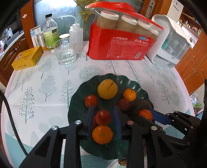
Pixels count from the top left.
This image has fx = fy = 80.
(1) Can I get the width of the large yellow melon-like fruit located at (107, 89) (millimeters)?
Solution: approximately 50 millimeters
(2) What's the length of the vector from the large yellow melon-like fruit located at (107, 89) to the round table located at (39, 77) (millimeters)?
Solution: approximately 258 millimeters
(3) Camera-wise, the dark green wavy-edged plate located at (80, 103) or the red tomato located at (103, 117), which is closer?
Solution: the red tomato
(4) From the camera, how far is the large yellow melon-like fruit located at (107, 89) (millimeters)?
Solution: approximately 187 millimeters
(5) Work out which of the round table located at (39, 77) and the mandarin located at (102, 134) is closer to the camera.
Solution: the mandarin
